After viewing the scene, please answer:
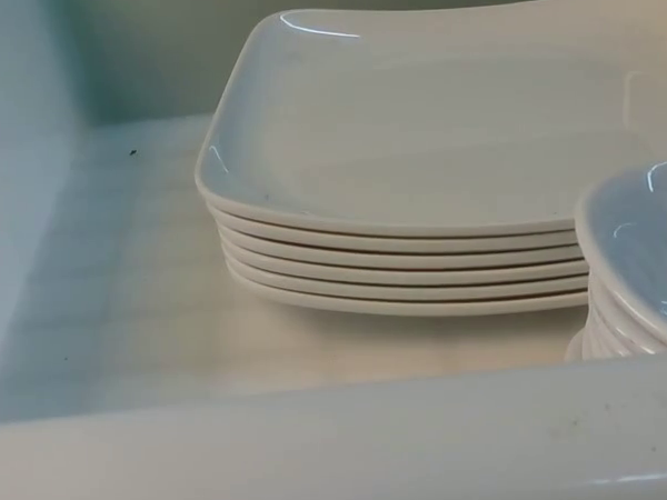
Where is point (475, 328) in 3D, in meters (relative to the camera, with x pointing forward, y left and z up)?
(0.392, -0.056, -0.031)

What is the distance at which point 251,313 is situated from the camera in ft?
1.383

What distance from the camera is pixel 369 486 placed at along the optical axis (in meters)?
0.137

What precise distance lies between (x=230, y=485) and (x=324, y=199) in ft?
0.906

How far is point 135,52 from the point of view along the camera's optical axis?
0.599 meters

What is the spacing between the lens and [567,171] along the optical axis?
41.7cm

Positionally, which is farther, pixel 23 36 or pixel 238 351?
pixel 23 36

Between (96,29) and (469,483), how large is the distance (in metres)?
0.507

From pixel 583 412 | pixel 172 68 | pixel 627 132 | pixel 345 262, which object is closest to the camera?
pixel 583 412

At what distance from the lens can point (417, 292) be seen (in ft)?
1.230

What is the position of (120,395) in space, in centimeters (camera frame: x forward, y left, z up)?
(38.0, 8.0, -5.5)

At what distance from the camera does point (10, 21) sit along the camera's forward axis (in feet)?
1.668

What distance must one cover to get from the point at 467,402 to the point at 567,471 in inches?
0.76

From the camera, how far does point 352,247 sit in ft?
1.208

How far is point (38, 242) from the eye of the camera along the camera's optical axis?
1.614 ft

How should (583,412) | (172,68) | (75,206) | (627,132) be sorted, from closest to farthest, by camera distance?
(583,412)
(627,132)
(75,206)
(172,68)

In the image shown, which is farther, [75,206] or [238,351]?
[75,206]

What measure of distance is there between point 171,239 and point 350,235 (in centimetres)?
14.4

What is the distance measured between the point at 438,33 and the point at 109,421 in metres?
0.431

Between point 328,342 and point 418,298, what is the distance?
4.4 cm

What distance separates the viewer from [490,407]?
147 millimetres

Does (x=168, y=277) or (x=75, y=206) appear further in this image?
(x=75, y=206)

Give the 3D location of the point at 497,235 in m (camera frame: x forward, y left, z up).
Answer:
(0.362, -0.059, 0.005)
